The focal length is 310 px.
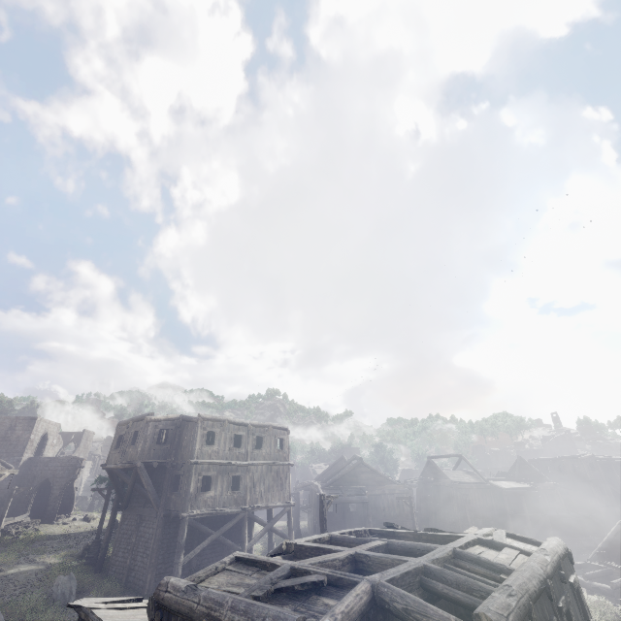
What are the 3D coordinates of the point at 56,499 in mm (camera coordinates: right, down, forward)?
(-29674, 22071, 36312)

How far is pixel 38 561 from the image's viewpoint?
23.6 meters

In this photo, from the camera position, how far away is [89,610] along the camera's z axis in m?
7.77

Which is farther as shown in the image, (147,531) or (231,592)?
(147,531)

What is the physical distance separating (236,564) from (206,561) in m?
15.9

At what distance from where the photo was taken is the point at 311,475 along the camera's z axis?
57.9 meters

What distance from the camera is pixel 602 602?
58.4ft

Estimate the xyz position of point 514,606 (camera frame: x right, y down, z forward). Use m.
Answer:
(3.84, 5.58, 5.84)

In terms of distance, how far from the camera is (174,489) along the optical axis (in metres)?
20.0

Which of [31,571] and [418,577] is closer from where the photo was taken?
[418,577]

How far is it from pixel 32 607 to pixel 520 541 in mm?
23392

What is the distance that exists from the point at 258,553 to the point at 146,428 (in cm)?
1778

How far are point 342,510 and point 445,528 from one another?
1656cm

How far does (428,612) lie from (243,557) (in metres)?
5.23

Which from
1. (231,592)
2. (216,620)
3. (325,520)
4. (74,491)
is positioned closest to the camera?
(216,620)

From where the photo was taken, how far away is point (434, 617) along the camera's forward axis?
561cm

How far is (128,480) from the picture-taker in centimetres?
2100

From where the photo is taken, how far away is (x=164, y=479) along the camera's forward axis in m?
20.3

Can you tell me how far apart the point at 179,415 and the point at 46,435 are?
106ft

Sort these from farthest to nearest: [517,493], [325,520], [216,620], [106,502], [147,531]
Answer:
[517,493], [106,502], [147,531], [325,520], [216,620]

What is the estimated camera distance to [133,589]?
720 inches

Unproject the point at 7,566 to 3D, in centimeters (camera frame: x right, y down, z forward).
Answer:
(-2190, 1846, 2242)
